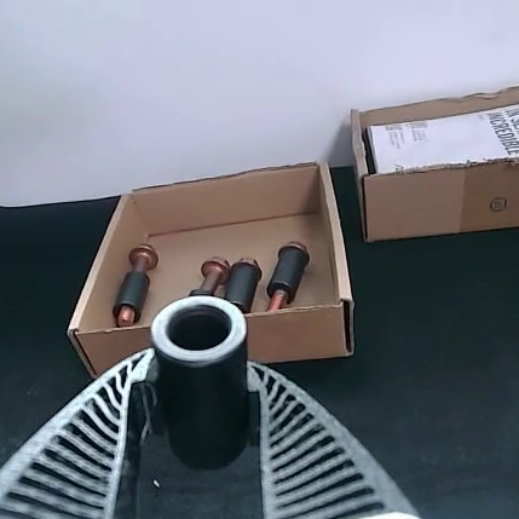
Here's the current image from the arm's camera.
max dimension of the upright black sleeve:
4.1 cm
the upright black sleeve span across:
2.0 cm
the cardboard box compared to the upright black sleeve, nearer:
The upright black sleeve
